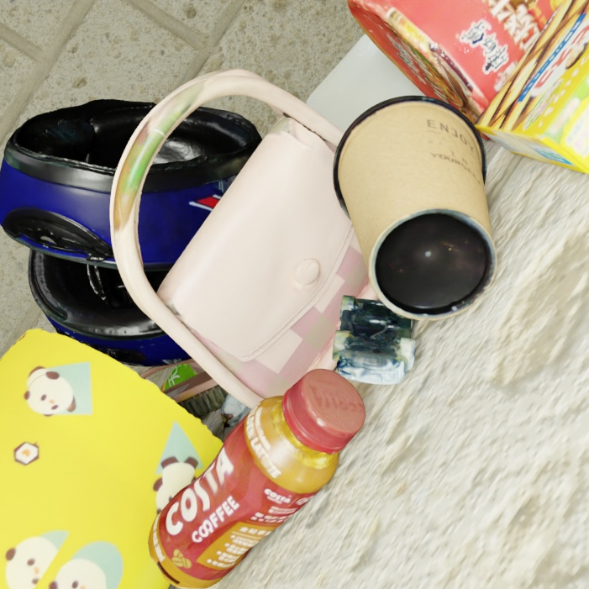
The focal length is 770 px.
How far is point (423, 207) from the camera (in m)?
0.378
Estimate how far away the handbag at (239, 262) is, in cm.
48.9
